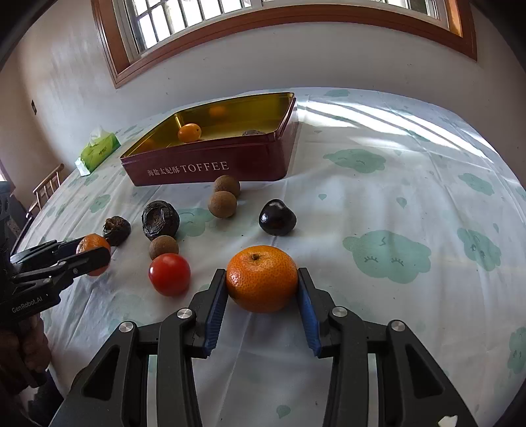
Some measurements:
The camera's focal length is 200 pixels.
**Which side edge of the image does the dark fruit seen at (276,218) fail to be nearer to than the cherry tomato seen at (168,273), right or left? Format: JSON**
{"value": "left"}

**From the camera's view, the cherry tomato seen at (168,273) is on which side of the dark fruit seen at (276,218): right or left? Format: JSON**
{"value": "left"}

